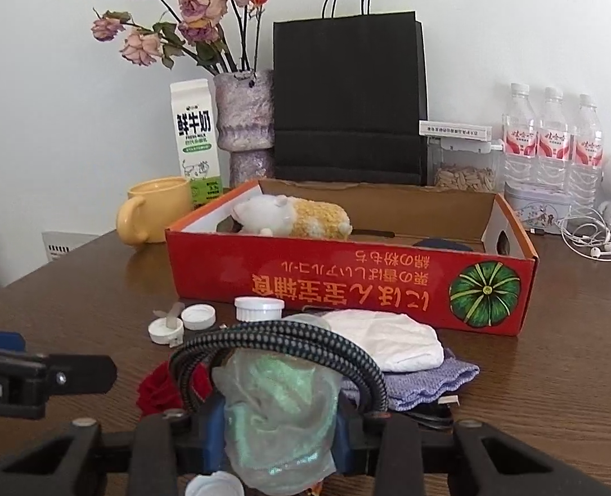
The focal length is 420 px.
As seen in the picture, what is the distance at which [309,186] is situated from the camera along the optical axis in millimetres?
559

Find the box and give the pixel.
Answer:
(350, 279)

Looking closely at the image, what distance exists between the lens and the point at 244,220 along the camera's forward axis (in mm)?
449

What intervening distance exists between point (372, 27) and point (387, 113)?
14.5 cm

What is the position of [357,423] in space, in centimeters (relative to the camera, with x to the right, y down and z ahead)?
(1.4, 4.5, 10.1)

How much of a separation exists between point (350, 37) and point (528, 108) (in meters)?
0.316

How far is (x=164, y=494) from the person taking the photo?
56 mm

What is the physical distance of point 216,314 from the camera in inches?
14.53

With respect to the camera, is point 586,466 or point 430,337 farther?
point 430,337

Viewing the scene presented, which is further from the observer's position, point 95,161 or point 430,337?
point 95,161

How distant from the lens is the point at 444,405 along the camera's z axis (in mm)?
231

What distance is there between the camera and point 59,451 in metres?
0.068

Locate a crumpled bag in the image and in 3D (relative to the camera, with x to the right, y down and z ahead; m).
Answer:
(277,431), at (-0.008, 0.052, 0.112)

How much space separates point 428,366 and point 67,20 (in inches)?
48.86

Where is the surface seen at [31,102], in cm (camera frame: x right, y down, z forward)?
(-85.8, -49.7, 107.7)

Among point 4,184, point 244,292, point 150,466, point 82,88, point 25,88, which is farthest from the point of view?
point 4,184

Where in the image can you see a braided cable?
(277, 341)

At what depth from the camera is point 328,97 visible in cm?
66.2

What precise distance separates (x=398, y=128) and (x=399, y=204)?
16.6 cm

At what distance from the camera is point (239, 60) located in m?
0.752
